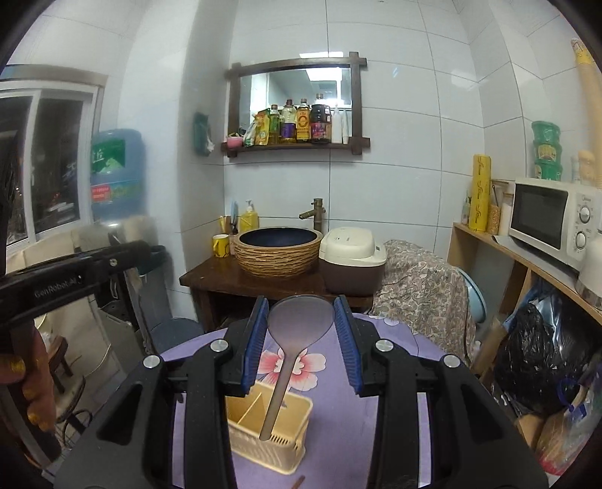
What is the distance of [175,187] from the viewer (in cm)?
85.5

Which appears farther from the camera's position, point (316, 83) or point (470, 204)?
point (316, 83)

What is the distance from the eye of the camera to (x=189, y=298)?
3.263ft

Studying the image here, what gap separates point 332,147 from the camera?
1.01m

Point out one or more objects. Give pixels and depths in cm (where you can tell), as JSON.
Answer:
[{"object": "translucent grey rice paddle", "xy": [298, 318], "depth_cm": 11.8}, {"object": "cream utensil holder", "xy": [263, 447]}]

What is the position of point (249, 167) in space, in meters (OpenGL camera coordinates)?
(-0.280, 0.411, -1.188)

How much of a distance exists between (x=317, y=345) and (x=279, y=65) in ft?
4.20

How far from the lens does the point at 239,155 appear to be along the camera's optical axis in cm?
118.1

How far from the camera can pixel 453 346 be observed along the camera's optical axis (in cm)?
72.3

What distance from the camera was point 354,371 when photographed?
0.219 ft

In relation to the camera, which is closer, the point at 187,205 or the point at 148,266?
the point at 148,266

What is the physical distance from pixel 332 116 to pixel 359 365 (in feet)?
3.65

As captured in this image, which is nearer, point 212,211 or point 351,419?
point 351,419

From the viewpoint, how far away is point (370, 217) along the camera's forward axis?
114.9cm

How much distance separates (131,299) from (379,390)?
3.478 ft

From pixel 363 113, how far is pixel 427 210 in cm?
60.0

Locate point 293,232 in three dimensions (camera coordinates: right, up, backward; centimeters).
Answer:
(-3.8, 5.2, -112.2)

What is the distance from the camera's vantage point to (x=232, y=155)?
46.13 inches
